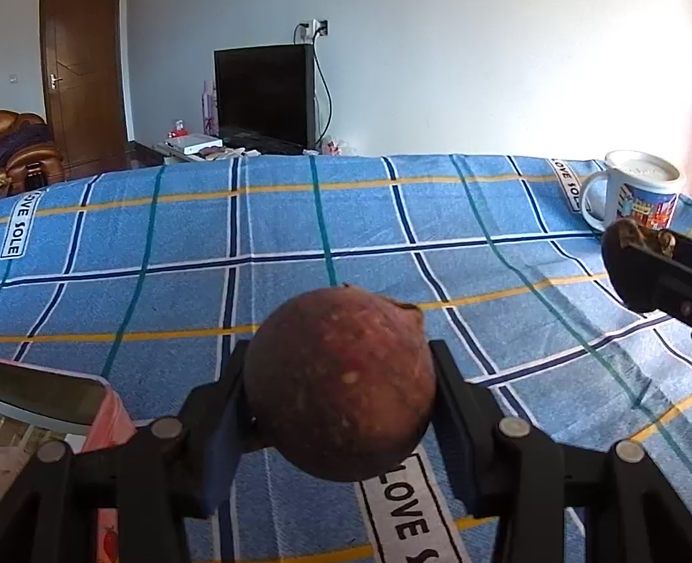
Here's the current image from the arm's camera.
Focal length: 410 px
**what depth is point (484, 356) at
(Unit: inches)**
9.6in or so.

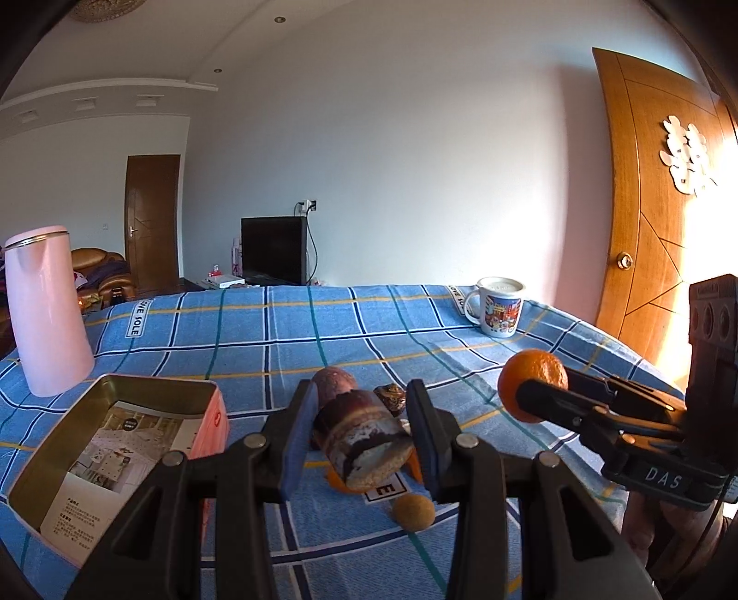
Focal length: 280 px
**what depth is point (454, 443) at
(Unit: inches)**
3.0in or so.

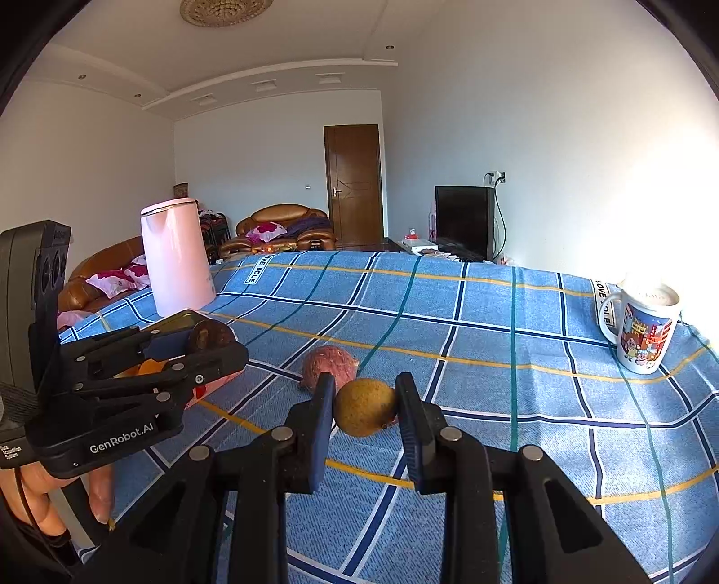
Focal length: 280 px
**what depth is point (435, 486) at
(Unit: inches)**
2.4in or so.

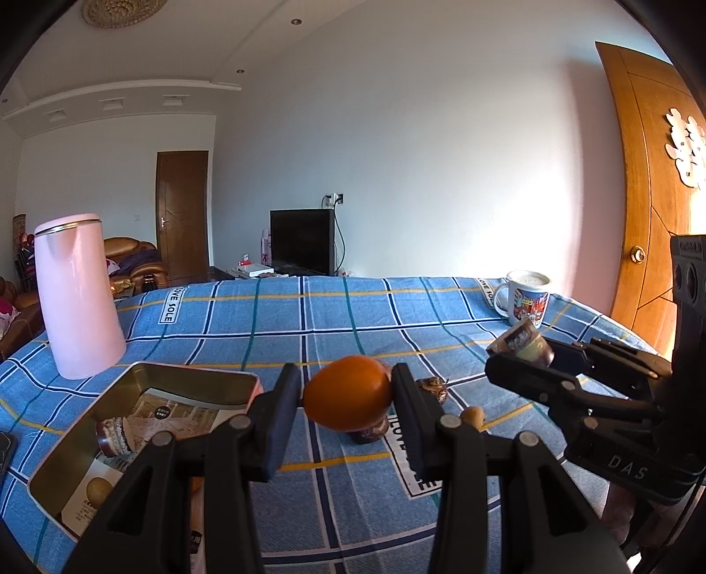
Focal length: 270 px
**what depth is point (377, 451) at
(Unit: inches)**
7.8in or so.

